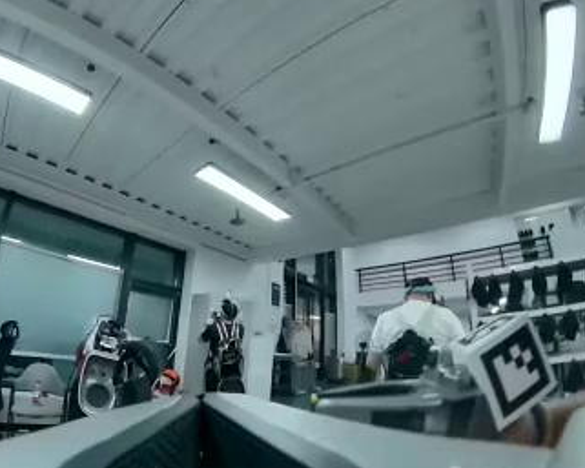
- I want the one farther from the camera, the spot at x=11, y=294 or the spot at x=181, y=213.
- The spot at x=181, y=213.
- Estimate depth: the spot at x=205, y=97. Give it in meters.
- 1.86m.
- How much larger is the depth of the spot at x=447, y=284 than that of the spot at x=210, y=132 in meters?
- 4.48m.
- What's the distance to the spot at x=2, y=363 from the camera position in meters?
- 1.25m.
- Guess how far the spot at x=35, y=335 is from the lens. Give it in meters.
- 1.96m.
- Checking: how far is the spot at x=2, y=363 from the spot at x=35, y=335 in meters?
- 0.83m.
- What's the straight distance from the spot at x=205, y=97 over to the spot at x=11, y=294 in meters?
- 2.80m.
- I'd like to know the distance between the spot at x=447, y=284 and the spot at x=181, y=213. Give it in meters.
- 6.03m.
